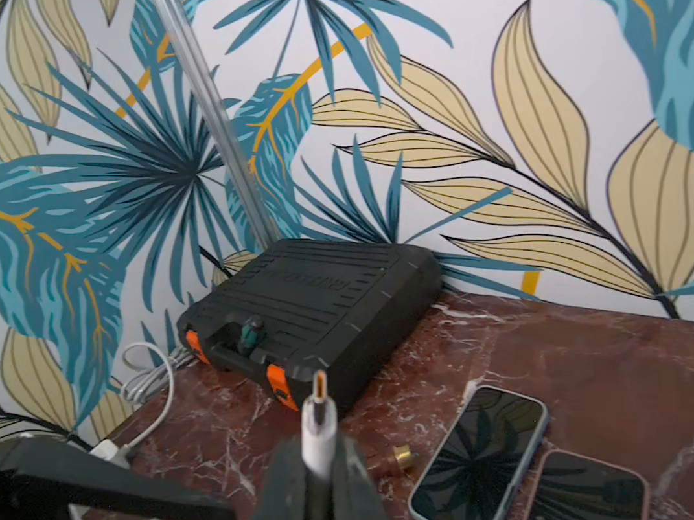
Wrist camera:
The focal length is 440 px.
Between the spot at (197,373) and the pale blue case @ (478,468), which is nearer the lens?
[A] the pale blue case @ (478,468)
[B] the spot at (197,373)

A

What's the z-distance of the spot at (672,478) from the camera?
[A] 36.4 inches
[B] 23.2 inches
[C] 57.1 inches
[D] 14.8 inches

D

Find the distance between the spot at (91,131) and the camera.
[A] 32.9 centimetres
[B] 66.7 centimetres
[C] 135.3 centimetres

B

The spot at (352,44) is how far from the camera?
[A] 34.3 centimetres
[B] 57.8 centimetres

B

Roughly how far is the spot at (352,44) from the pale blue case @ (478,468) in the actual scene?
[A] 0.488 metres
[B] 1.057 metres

A

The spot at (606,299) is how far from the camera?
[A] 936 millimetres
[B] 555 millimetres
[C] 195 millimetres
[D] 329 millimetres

B

